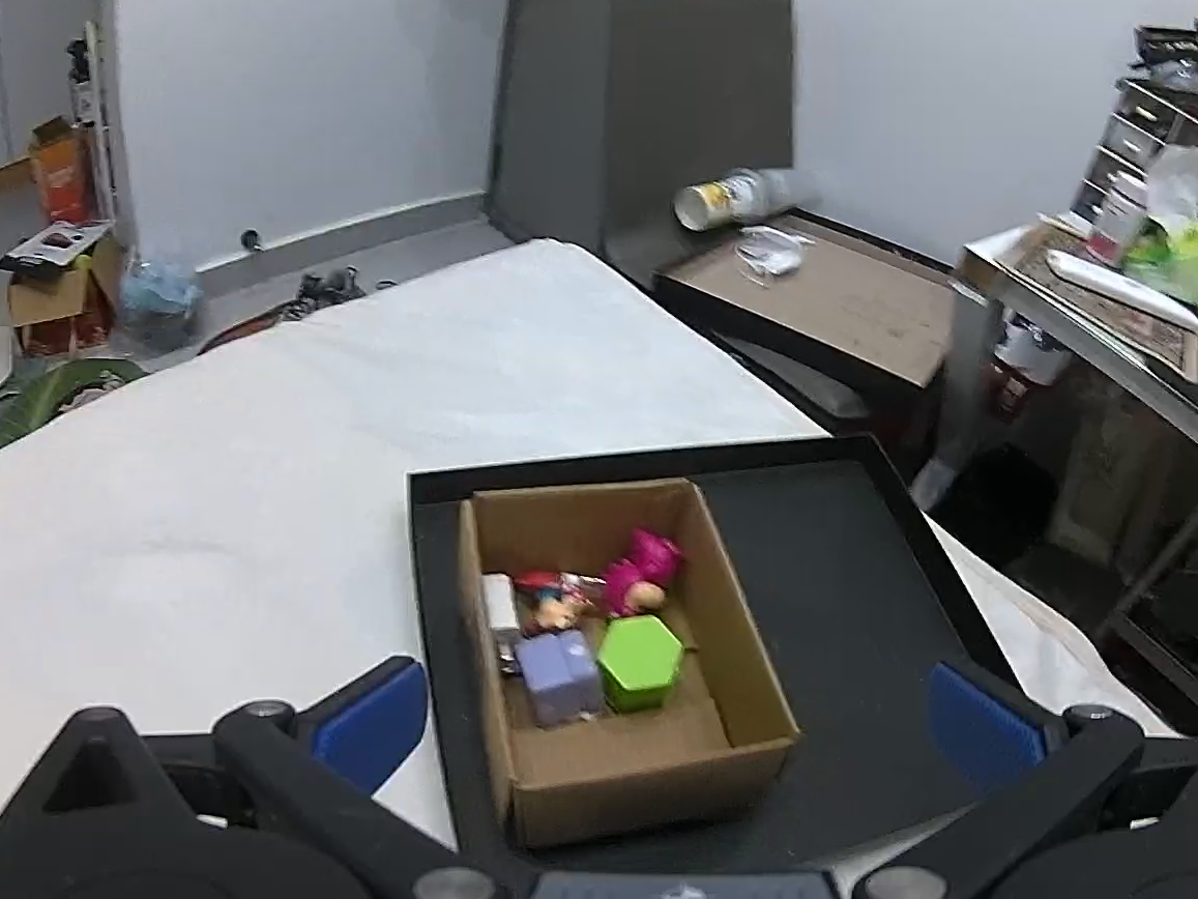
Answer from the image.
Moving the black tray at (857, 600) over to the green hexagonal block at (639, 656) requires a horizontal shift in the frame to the left.
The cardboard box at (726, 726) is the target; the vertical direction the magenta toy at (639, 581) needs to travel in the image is down.
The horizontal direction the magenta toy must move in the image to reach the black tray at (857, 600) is right.
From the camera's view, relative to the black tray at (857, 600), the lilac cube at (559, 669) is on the left.
